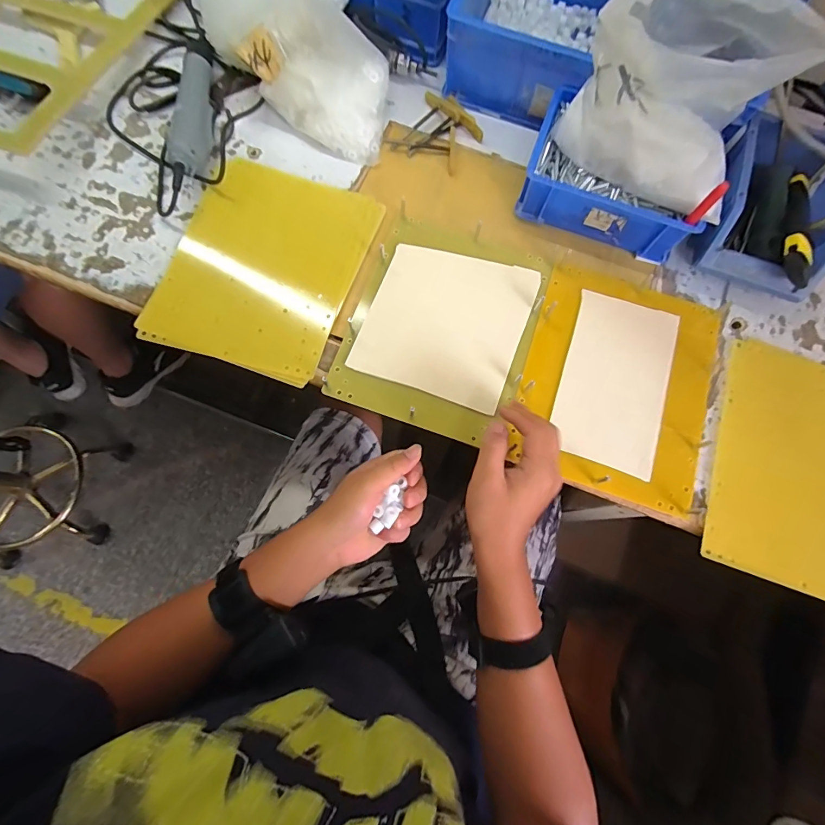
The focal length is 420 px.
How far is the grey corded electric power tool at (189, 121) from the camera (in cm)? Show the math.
Edge pixels: (207, 61), (183, 171)
Physical size across the view ≈ 13.6 cm
Size in pixels = √((207 - 183)² + (171 - 61)²) = 113 px
Depth = focal length · physical size / size in pixels = 420 · 13.6 / 113 = 50.5 cm
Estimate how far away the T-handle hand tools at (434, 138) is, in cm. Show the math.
Edge pixels: (456, 99), (408, 156)
Physical size across the view ≈ 9.4 cm
Size in pixels = √((456 - 408)² + (156 - 99)²) = 75 px
Depth = focal length · physical size / size in pixels = 420 · 9.4 / 75 = 52.6 cm
